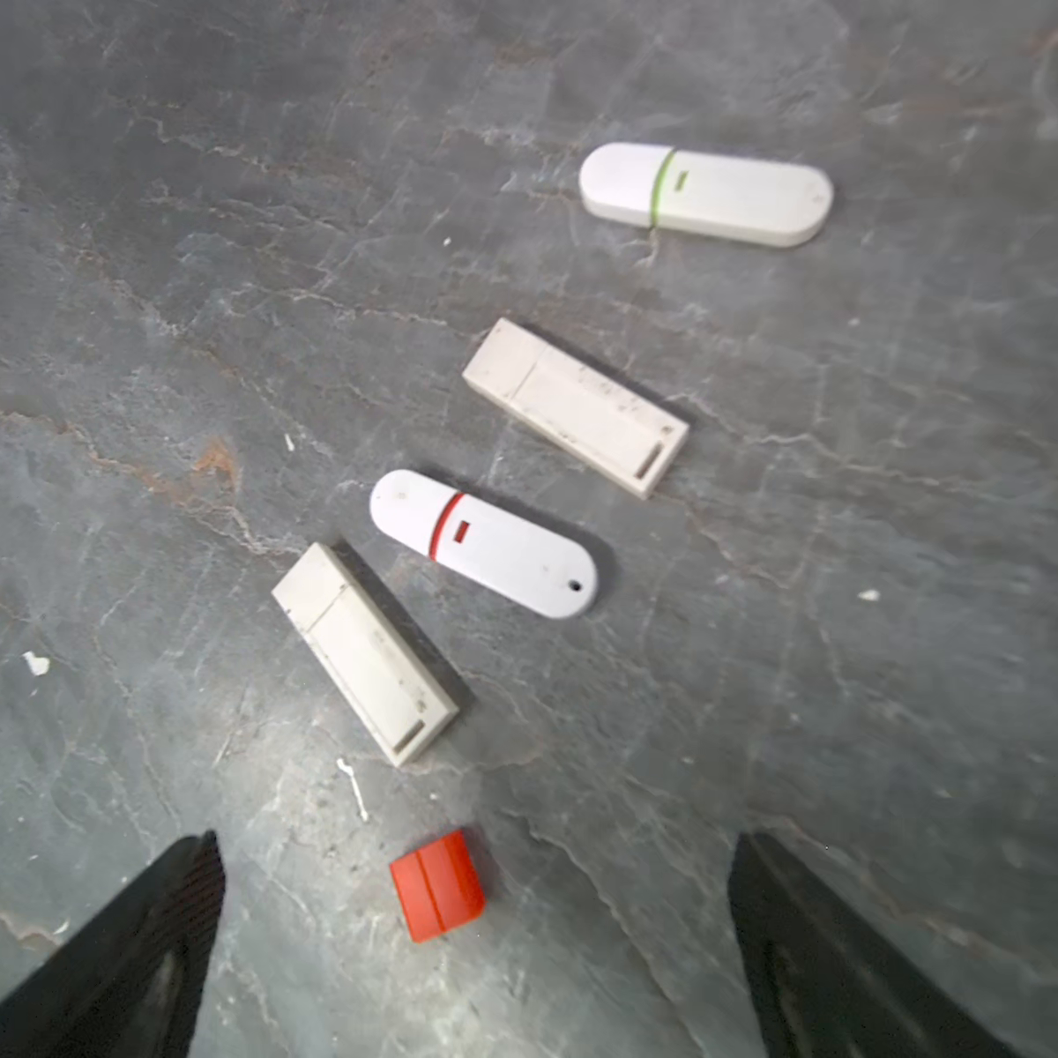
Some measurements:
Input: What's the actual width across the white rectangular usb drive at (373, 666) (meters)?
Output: Approx. 0.019 m
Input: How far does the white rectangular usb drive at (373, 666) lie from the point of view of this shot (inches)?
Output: Approx. 5.6 in
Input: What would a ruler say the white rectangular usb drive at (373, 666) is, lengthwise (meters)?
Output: Approx. 0.056 m
